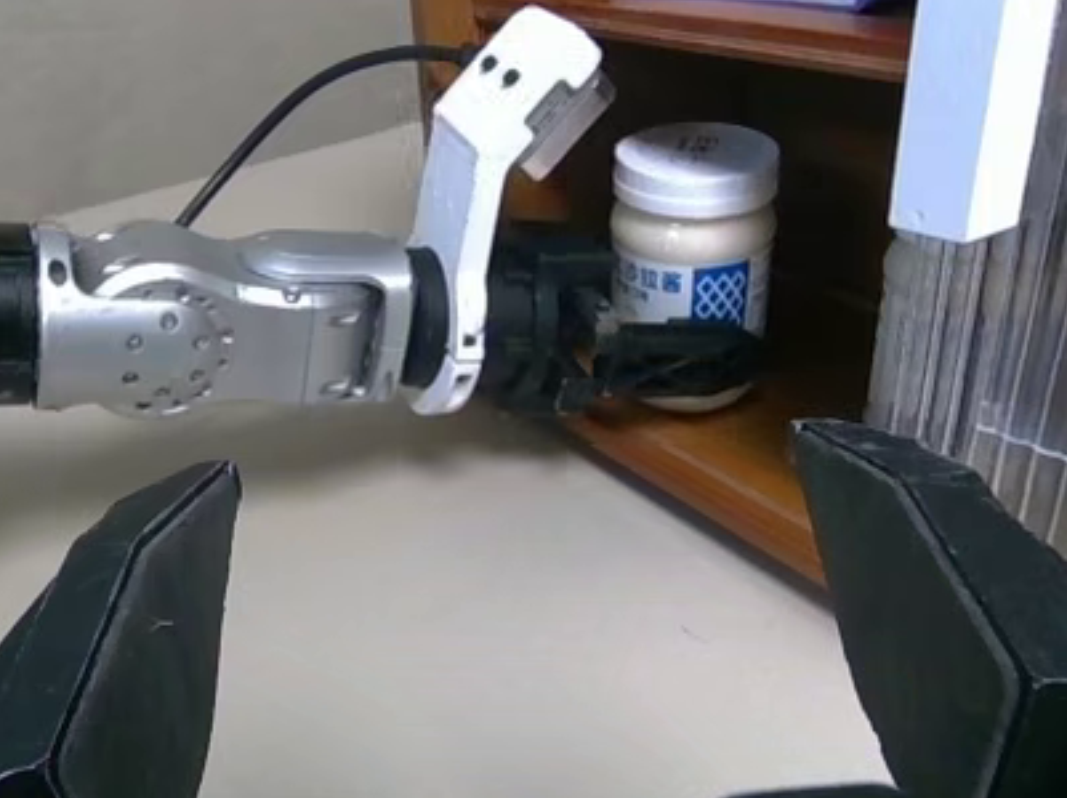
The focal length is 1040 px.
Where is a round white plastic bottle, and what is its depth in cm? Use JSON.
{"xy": [695, 182], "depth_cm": 33.2}
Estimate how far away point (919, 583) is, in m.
0.08
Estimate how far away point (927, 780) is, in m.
0.08
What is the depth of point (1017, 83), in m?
0.21
